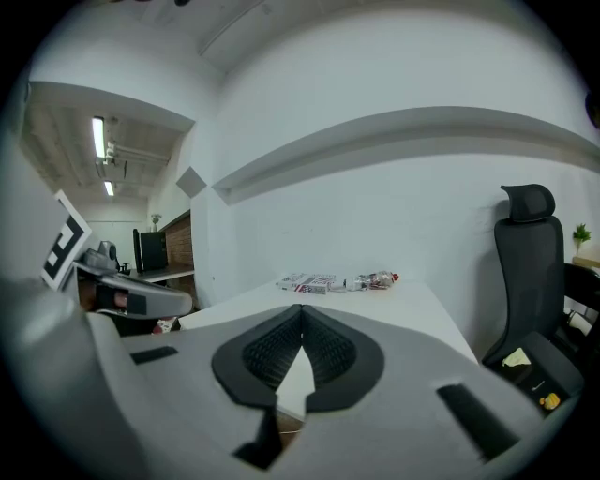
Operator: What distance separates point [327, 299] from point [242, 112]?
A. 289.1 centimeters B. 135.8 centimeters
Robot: B.
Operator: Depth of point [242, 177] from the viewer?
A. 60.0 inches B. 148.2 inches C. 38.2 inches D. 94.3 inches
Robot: C.
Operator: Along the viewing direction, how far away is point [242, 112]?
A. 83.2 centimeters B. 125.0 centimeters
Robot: A.
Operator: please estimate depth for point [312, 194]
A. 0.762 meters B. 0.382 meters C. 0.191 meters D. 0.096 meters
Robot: A.
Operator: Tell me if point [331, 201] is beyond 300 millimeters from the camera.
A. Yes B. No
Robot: A.
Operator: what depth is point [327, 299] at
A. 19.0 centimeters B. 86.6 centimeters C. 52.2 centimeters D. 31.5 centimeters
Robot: C.
